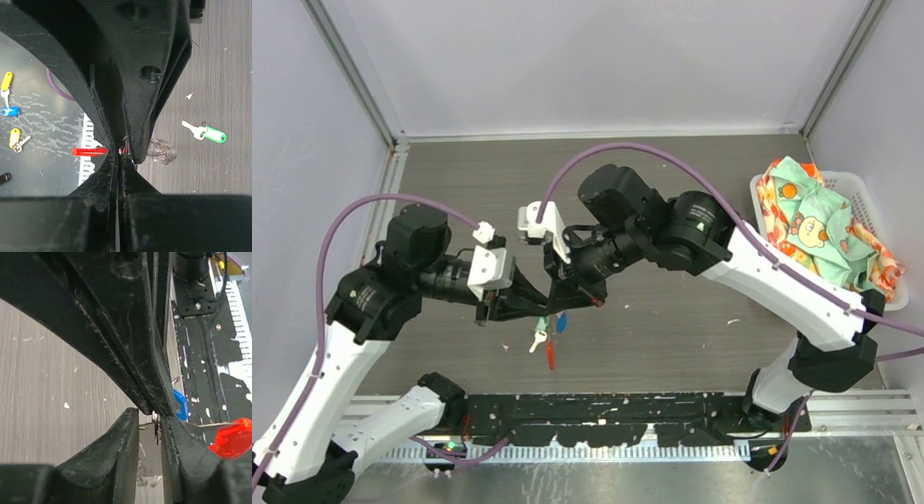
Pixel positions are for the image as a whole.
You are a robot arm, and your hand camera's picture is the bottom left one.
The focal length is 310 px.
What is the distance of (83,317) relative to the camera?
91 mm

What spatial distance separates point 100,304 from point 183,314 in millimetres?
483

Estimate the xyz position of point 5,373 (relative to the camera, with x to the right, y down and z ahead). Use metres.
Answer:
(-0.206, -0.008, 0.553)

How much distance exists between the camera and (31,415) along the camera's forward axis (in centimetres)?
51.4

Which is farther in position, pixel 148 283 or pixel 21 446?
pixel 21 446

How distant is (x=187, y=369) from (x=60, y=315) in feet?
1.44

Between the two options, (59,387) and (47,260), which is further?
(59,387)

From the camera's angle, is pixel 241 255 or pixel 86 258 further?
pixel 241 255

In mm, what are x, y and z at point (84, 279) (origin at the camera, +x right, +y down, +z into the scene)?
(-10, -25, 79)

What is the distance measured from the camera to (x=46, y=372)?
54.3 cm

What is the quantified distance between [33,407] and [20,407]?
0.071 feet

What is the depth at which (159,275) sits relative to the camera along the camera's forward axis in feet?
0.42

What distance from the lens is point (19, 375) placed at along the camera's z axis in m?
0.55

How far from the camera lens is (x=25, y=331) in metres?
0.58

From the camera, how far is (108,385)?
1.700 ft

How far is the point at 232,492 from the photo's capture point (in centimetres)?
3.2

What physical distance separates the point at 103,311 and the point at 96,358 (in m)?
0.02
